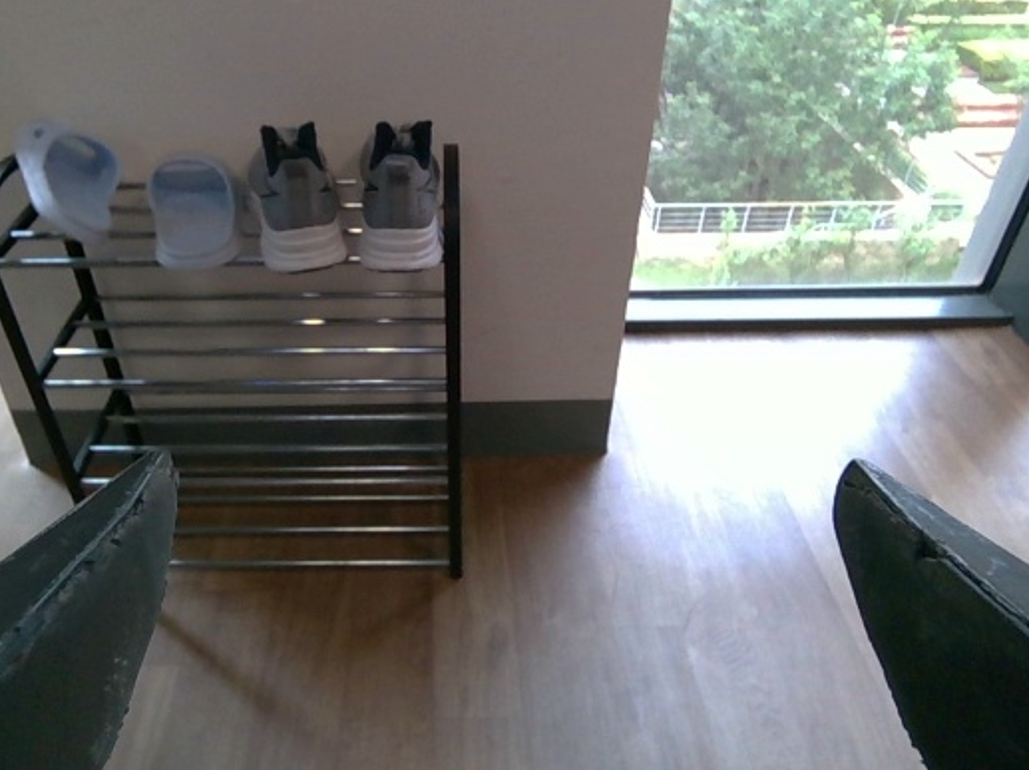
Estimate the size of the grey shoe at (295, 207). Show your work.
True size ≈ 14.8 cm
Edge pixels: (284, 135), (306, 270)
Apparent size = √((306 − 284)² + (270 − 135)²) = 137 px
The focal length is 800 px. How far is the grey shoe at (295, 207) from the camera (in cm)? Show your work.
Distance from the camera = focal length × true size / apparent size = 800 × 14.8 / 137 = 86.4 cm
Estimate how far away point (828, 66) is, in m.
1.275
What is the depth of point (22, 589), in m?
0.073
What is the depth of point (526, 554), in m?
1.110
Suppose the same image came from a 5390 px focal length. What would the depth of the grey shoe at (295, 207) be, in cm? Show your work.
Distance from the camera = focal length × true size / apparent size = 5390 × 14.8 / 137 = 582.3 cm
